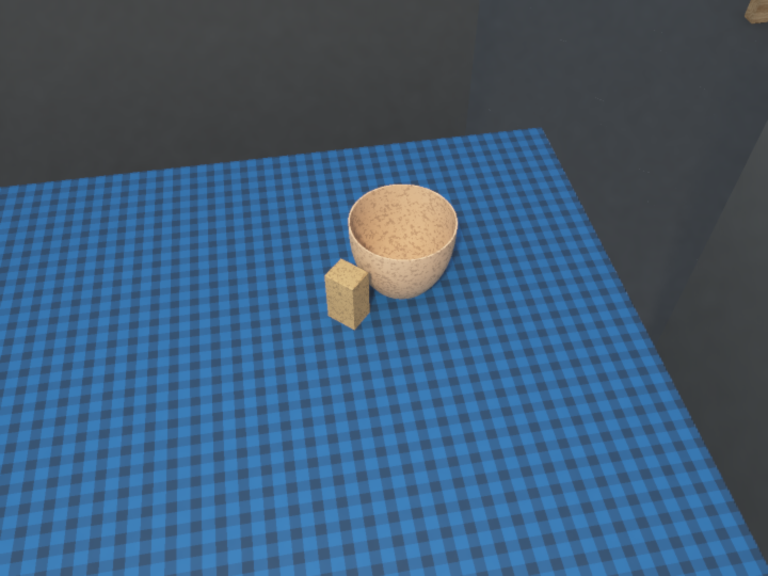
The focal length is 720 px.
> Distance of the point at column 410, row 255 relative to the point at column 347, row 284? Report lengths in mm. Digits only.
113
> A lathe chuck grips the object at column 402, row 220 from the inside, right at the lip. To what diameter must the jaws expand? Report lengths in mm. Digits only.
93
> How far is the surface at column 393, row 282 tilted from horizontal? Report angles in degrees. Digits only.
81
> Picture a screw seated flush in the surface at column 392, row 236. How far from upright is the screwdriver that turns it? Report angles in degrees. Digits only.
66
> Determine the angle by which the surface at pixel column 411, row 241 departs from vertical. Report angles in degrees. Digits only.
28
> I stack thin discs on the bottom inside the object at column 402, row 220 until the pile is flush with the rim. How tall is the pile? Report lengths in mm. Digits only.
67
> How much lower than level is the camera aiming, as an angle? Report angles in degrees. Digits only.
50
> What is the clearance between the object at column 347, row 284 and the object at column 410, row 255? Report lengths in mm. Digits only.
9
